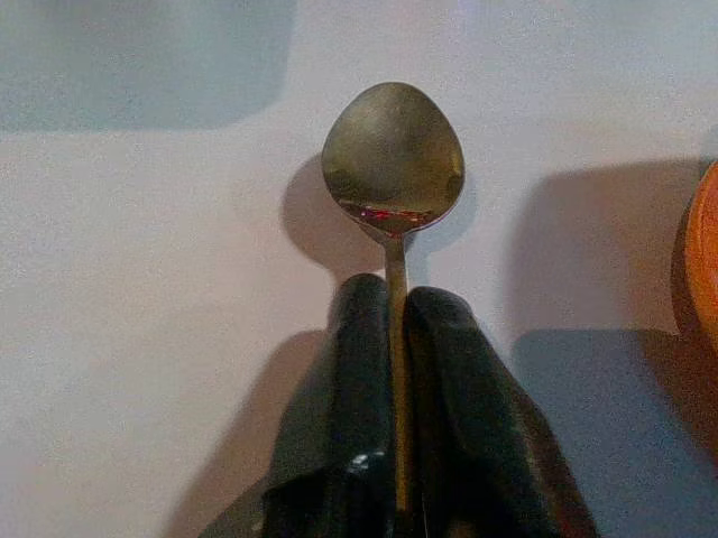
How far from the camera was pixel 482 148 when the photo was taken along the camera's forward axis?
0.513 feet

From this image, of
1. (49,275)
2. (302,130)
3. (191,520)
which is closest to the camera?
(191,520)

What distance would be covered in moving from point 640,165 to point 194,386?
155mm

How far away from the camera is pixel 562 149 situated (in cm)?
15.7

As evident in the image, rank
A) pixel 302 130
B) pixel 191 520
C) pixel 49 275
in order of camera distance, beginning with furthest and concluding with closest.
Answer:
pixel 302 130, pixel 49 275, pixel 191 520

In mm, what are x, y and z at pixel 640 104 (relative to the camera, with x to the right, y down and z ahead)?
(108, -65, 175)

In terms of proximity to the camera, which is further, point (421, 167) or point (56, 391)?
point (421, 167)

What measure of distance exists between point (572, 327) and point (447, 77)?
4.78 inches

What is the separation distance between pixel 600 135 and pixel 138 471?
0.17m

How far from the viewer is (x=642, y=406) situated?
0.10m

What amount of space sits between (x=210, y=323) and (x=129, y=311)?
2.1 centimetres

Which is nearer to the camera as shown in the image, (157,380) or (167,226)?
(157,380)

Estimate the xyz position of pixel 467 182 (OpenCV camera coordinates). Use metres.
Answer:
(0.034, -0.029, 0.148)

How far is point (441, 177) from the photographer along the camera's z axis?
12.7cm

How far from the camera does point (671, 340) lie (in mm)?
114

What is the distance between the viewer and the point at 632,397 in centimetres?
10.5

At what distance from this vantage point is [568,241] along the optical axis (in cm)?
13.5

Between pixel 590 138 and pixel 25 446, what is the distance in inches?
7.34

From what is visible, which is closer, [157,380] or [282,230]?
[157,380]

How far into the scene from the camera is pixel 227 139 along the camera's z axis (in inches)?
6.24

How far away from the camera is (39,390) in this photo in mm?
103

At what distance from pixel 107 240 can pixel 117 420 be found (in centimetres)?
5.4

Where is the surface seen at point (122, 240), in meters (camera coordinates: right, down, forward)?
(-0.068, -0.009, 0.129)
